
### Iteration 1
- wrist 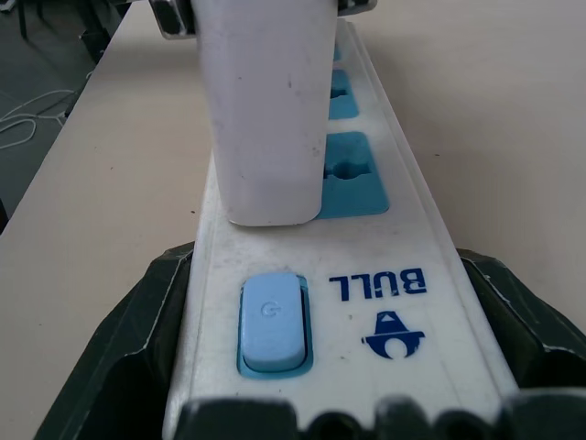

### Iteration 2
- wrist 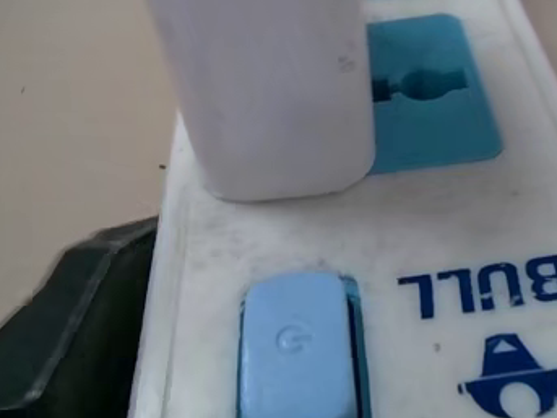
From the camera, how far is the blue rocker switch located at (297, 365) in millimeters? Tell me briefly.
Looks like 65 mm.
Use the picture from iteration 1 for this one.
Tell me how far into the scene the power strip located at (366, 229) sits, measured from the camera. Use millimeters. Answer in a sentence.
The depth is 78 mm.
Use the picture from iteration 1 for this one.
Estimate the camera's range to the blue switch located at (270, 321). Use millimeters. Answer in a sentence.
Its depth is about 64 mm.
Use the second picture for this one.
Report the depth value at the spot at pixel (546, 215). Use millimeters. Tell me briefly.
About 74 mm.
